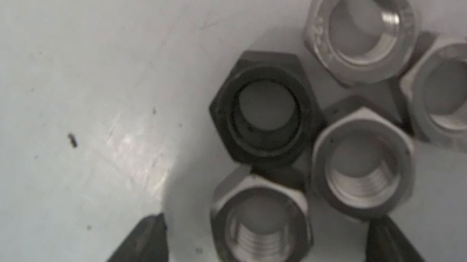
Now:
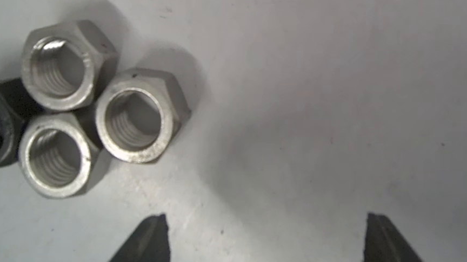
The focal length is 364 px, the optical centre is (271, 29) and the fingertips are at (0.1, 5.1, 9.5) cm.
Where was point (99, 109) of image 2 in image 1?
[417, 82]
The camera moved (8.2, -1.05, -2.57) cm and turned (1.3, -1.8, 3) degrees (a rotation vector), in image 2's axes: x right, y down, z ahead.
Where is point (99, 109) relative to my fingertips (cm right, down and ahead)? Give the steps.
Match in image 1: (417, 82)
Lens distortion: small
Without the rotation = (417, 82) rotated by (-1.3, 1.8, -3) degrees = (434, 83)
Parallax in x = 434 − 99 = 335 px
Pixels from centre = 434 − 271 = 163 px
Depth = (focal length × move right − pixels from centre × move ahead) / parallax = (364 × 8.2 − 163 × (-2.57)) / 335 = (2984.8 − (-418.91)) / 335 = 3403.71 / 335 = 10.2 cm
Right of the camera = (x − centre x) × depth / focal length = (99 − 271) × 10.2 / 364 = -4.8 cm
Down from the camera = (y − centre y) × depth / focal length = (109 − 29) × 10.2 / 364 = 2.2 cm
From the fingertips = (right, down, depth) − fingertips = (-4.8, 2.2, 10.2) − (0.1, 5.1, 9.5) = (-4.9, -2.9, 0.7) cm
Would the fingertips close on that exact spot? no
